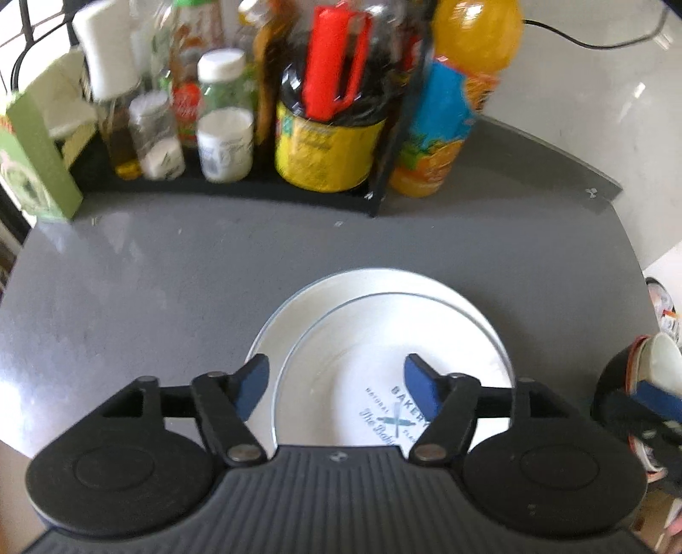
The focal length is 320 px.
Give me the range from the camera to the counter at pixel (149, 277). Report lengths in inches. 10.1 in
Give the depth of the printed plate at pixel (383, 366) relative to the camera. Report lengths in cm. 23.7 cm
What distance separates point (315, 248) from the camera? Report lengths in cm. 30.2 cm
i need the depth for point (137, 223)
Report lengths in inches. 11.0 in
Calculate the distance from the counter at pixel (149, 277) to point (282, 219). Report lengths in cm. 14.4 cm
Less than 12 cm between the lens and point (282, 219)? No
